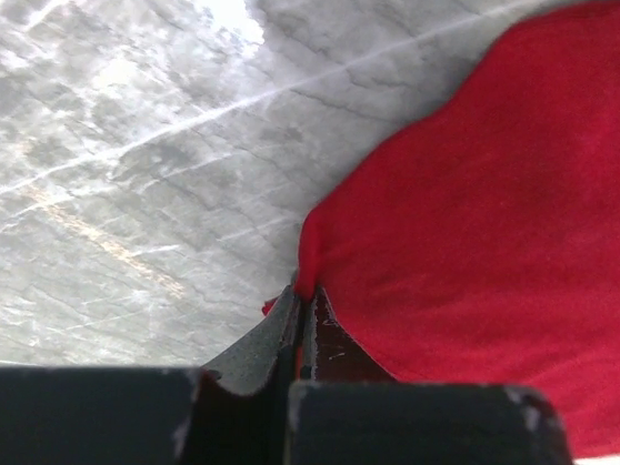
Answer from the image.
### What is the Euclidean distance between the red t-shirt seen at column 505, row 196 and point column 325, row 240?
5.3 centimeters

### distance camera point column 599, row 251
12.6 centimeters

### Need depth of point column 283, row 30 from the camera.
9.9 centimeters

### Compute the depth of the red t-shirt seen at column 505, row 196 in camera coordinates.
11.8 centimeters

### What's the as-the-crow-flies distance from point column 283, row 30 to point column 291, row 221?
5.4 centimeters

### Is point column 220, row 346 nearer the camera than point column 275, row 239, or is it the reverse?
point column 275, row 239

### Can you tell how far point column 325, row 240 is from the camera?
13.5 centimeters

### Compute the depth of point column 398, row 274 in camera coordinates.
14.0 centimeters

